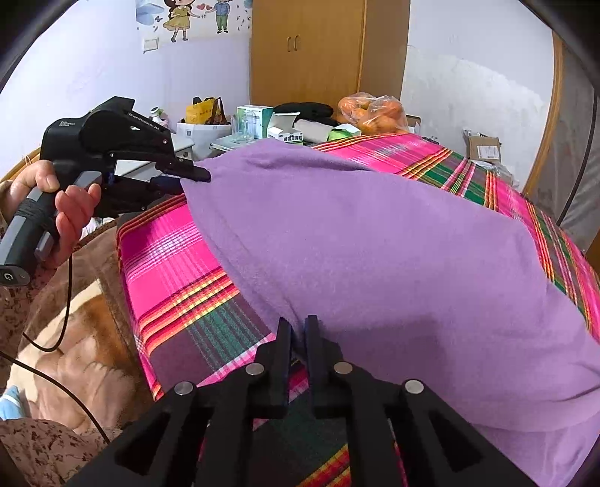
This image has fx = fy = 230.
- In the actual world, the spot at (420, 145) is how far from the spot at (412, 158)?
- 15.0 centimetres
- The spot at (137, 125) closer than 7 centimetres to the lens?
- Nope
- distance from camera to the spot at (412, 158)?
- 36.8 centimetres
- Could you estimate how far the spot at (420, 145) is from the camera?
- 45.6 centimetres
